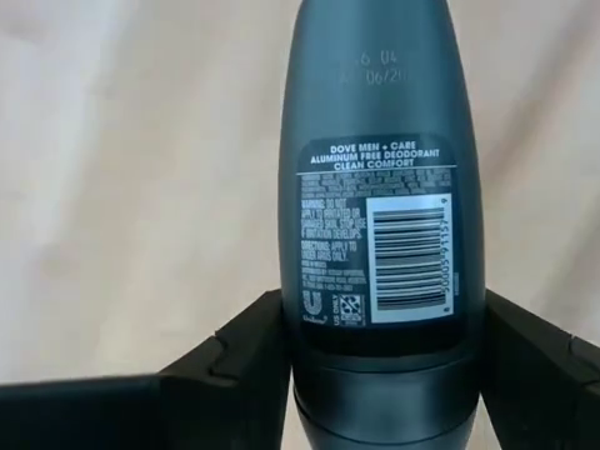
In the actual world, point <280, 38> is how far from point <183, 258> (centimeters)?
In the real scene, point <280, 38> and point <183, 258> are separated by 12.2 cm, point to point.
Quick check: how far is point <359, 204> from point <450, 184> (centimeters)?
The actual distance between point <359, 204> and point <450, 184> is close to 1.8 cm.
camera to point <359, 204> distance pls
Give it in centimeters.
Point <359, 204> appears at a camera distance of 7.7 cm.
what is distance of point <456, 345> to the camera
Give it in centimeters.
Seen from the camera, point <456, 345> lies at a depth of 7.9 cm.
